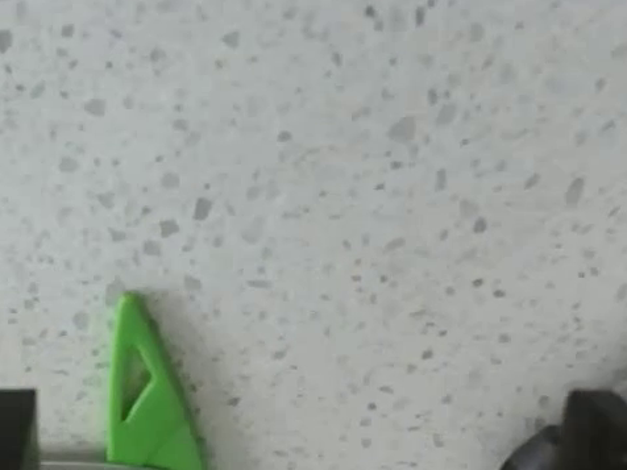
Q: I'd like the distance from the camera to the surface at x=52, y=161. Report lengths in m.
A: 0.191 metres, roughly.
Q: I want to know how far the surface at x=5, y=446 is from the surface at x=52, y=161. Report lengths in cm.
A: 7.8 centimetres or so.
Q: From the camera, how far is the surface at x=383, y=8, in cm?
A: 18.9 centimetres or so.
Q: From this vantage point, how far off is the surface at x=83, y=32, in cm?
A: Approximately 18.0 centimetres.
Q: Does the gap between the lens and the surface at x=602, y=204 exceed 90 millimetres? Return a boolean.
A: True
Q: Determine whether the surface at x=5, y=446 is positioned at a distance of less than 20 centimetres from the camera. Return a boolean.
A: True
